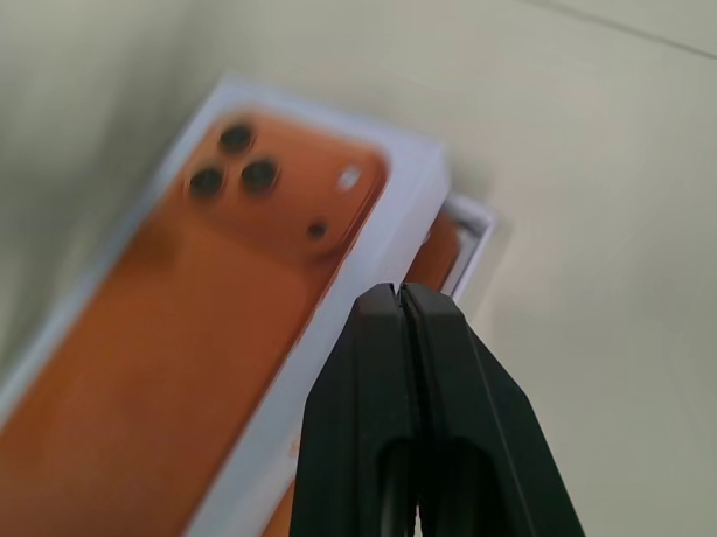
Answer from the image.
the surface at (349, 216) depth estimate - 15 cm
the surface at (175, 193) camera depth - 17 cm
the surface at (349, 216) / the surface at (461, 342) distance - 9 cm
